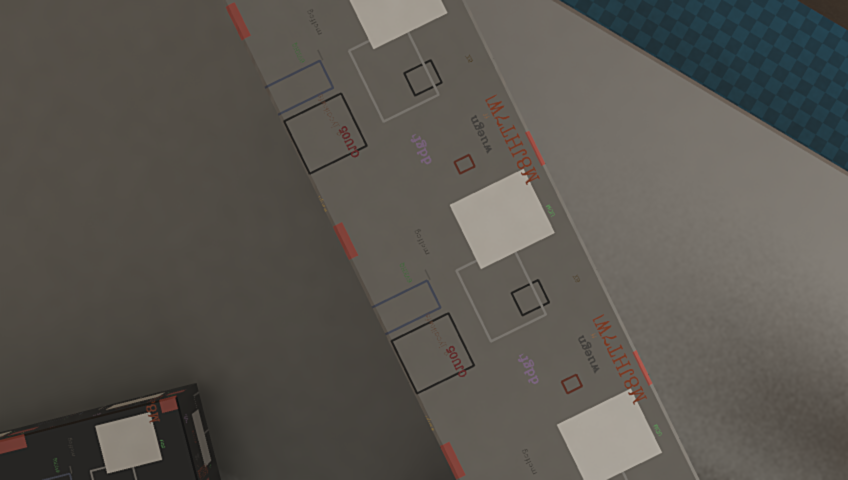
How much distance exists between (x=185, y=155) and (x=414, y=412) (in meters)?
0.145

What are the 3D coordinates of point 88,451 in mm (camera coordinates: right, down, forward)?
(-130, 82, 654)

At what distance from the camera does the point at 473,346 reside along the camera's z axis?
408mm

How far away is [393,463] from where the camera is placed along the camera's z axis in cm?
71.2

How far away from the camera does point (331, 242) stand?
71.2cm

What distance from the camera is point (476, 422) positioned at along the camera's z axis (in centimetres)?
40.8

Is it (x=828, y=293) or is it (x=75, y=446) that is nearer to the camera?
(x=75, y=446)

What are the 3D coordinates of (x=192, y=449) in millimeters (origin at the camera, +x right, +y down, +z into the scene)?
(-90, 82, 659)

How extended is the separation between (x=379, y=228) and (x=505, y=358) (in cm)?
4.4

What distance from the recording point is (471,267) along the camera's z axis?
40.8 cm

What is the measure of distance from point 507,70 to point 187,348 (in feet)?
0.585

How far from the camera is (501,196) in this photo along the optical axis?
1.337 feet

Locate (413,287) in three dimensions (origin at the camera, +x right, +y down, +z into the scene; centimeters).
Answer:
(-0.3, 1.1, 40.8)

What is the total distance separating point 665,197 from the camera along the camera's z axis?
0.712 meters

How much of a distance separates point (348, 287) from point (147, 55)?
12.9 cm

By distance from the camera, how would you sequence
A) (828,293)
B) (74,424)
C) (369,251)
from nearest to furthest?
(369,251)
(74,424)
(828,293)

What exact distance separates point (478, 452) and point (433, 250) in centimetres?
5.0

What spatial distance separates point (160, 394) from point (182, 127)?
11.3 cm

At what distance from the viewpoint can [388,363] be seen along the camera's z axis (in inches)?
28.03

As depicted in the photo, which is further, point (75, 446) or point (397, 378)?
point (397, 378)

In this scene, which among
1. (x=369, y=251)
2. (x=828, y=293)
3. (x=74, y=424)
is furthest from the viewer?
(x=828, y=293)

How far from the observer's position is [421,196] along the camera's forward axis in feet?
1.337
